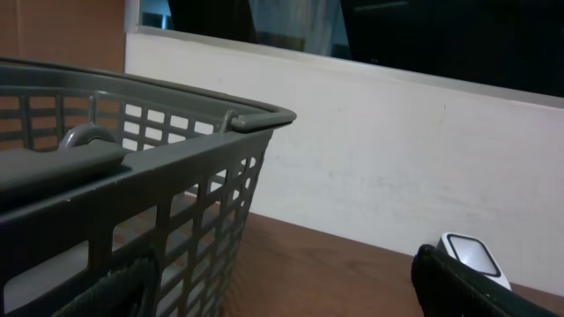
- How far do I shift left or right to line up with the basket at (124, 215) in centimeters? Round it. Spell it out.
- left: five centimetres
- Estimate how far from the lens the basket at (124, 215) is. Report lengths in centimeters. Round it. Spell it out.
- nine centimetres
